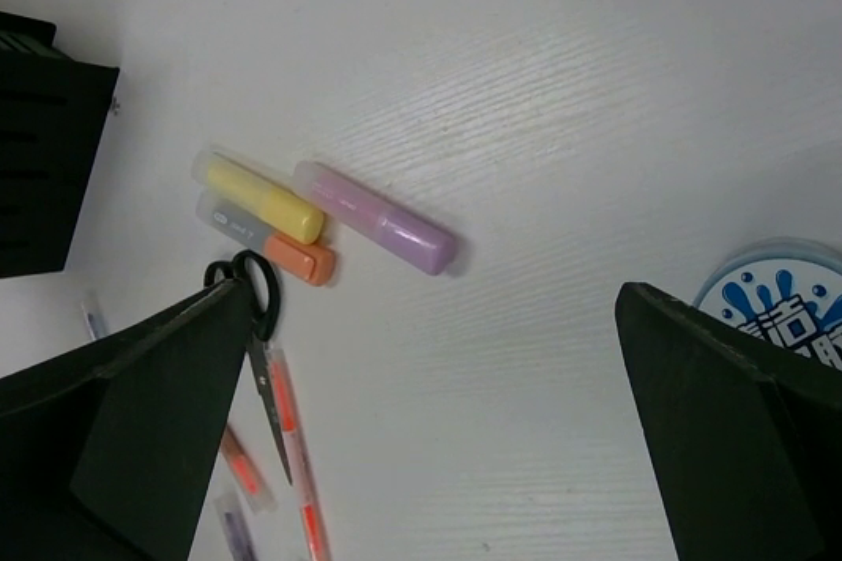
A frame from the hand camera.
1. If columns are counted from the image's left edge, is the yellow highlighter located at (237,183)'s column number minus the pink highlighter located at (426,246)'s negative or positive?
Negative
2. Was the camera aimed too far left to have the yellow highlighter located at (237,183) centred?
No
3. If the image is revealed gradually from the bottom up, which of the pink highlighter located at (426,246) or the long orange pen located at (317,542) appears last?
The pink highlighter
